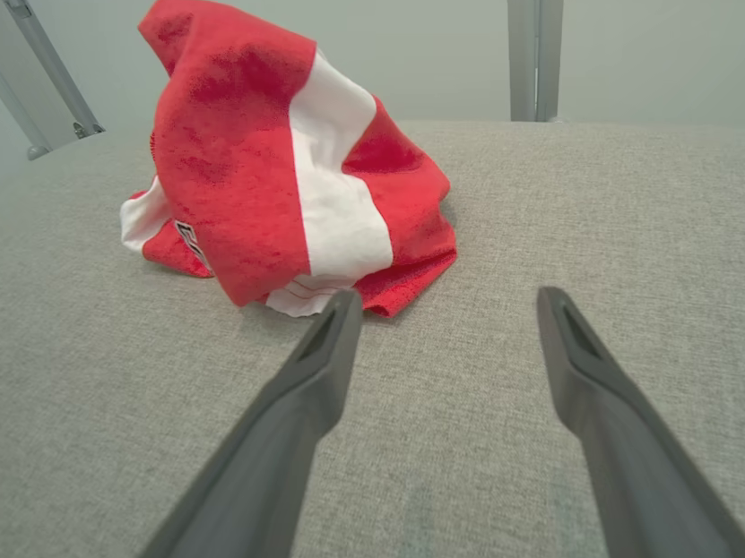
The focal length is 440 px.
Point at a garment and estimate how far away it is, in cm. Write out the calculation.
Pixel: (287, 206)
Opposite edges: (151, 147), (445, 177)
Apparent size = √((445 − 151)² + (177 − 147)²) = 296 px
True size ≈ 13.7 cm
Depth = focal length × true size / apparent size = 440 × 13.7 / 296 = 20.4 cm
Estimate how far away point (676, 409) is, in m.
0.160
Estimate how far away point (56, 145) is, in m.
0.959
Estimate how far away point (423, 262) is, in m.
0.224
